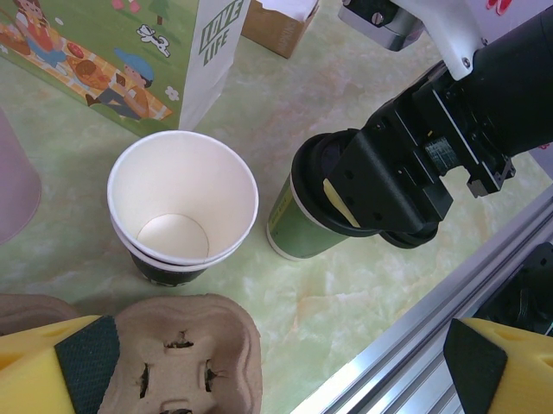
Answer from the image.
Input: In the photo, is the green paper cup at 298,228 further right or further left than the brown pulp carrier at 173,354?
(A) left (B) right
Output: B
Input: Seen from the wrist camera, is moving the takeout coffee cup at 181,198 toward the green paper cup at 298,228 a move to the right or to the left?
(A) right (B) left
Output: A
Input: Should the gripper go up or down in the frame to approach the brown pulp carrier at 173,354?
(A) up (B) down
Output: B
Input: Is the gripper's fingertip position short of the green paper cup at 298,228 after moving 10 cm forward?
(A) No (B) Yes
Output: B
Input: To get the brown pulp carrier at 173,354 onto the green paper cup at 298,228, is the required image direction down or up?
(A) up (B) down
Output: A
